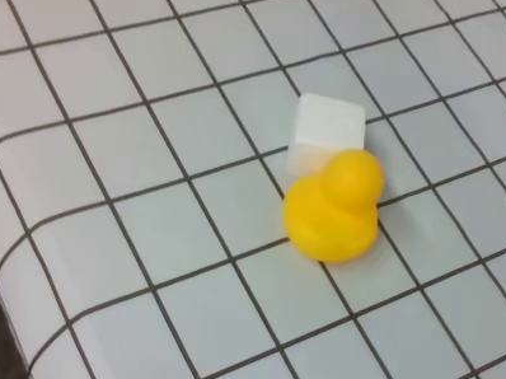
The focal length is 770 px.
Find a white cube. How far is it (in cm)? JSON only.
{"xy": [324, 131], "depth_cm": 36.3}
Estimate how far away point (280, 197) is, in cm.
37.2
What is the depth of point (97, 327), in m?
0.322
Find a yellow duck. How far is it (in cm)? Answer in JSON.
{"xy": [333, 211], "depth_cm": 34.7}
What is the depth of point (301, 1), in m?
0.439
